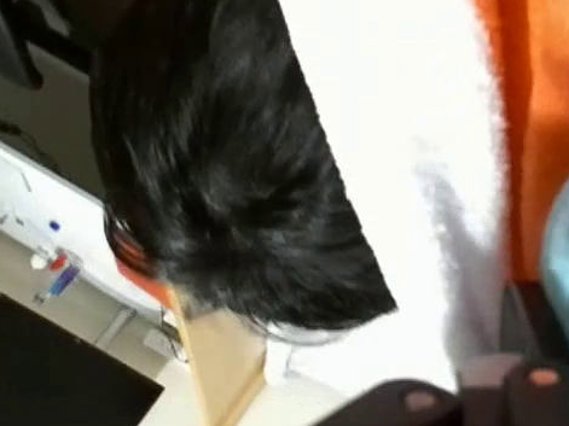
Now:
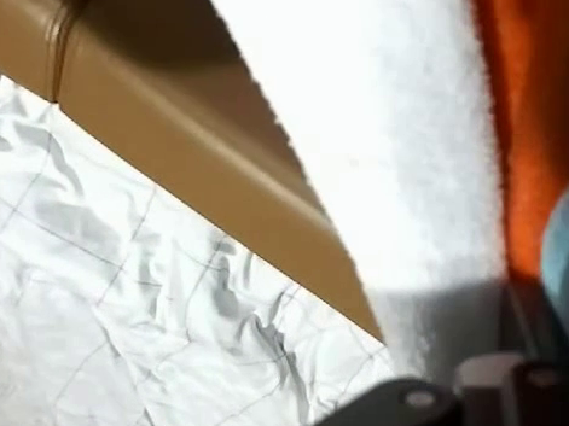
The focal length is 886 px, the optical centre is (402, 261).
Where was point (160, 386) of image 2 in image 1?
hidden
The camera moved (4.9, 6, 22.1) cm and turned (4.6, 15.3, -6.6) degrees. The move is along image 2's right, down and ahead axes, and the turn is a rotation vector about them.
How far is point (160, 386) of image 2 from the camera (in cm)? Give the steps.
In image 1: hidden, so can't triangulate
Depth ≈ 153.3 cm
